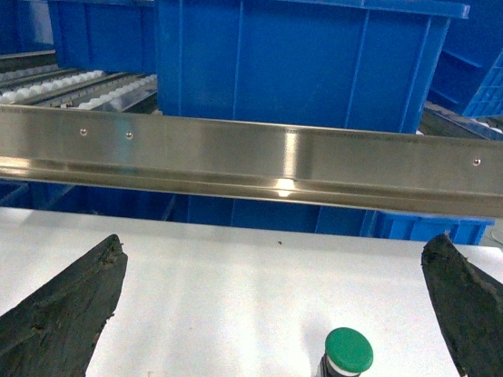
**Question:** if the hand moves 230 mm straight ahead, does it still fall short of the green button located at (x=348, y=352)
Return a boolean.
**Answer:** False

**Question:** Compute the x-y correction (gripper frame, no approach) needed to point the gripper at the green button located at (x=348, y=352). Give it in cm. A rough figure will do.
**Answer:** 7 cm right, 20 cm down.

